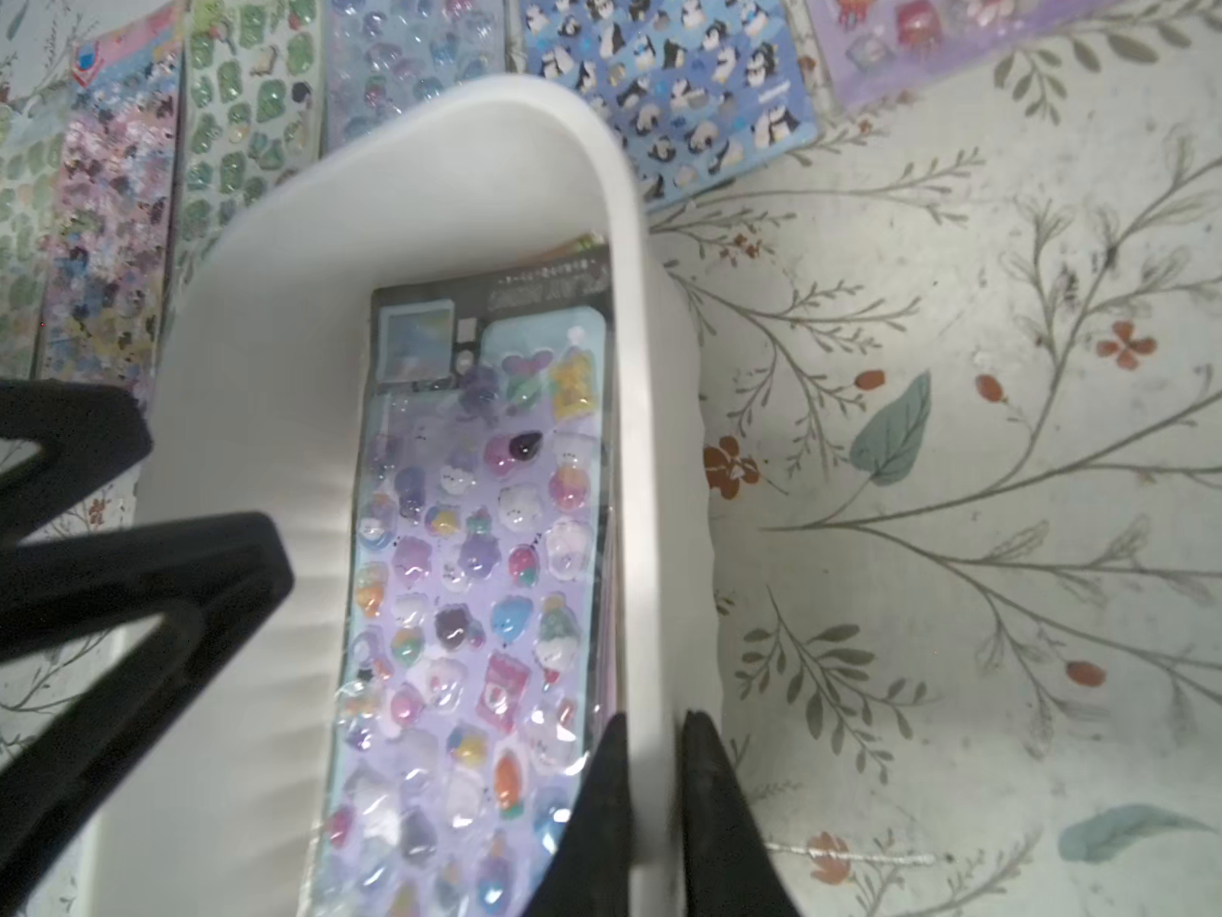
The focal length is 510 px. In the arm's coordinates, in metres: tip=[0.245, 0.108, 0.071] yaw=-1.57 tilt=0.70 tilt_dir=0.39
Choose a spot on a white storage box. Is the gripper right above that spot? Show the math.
White storage box: pixel (497, 173)
Spot straight below the gripper: (667, 743)
Gap right in the picture: about -0.045 m
Gap up in the picture: about 0.117 m
Picture right, in the arm's axes = (cos(yaw), sin(yaw)) = (cos(-1.57), sin(-1.57)) = (0.001, -1.000)
Picture up, in the arm's axes = (-sin(yaw), cos(yaw)) = (1.000, 0.001)
Move = gap right * picture right + gap up * picture up = -0.045 * (0.001, -1.000) + 0.117 * (1.000, 0.001) = (0.117, 0.045) m
Target = tip + move = (0.245, 0.108) + (0.117, 0.045) = (0.362, 0.153) m
Length of the move = sqrt(0.117^2 + 0.045^2) = 0.125 m
Lined up (within 0.02 m)? 0.125 >= 0.02, so no
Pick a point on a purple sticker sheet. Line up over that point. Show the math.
Purple sticker sheet: pixel (889, 43)
Spot straight below the gripper: (667, 743)
Gap right in the picture: about 0.054 m
Gap up in the picture: about 0.181 m
Picture right, in the arm's axes = (cos(yaw), sin(yaw)) = (cos(-1.57), sin(-1.57)) = (0.001, -1.000)
Picture up, in the arm's axes = (-sin(yaw), cos(yaw)) = (1.000, 0.001)
Move = gap right * picture right + gap up * picture up = 0.054 * (0.001, -1.000) + 0.181 * (1.000, 0.001) = (0.181, -0.054) m
Target = tip + move = (0.245, 0.108) + (0.181, -0.054) = (0.426, 0.054) m
Length of the move = sqrt(0.181^2 + (-0.054)^2) = 0.189 m
Lined up already (within 0.02 m)? 0.189 >= 0.02, so no
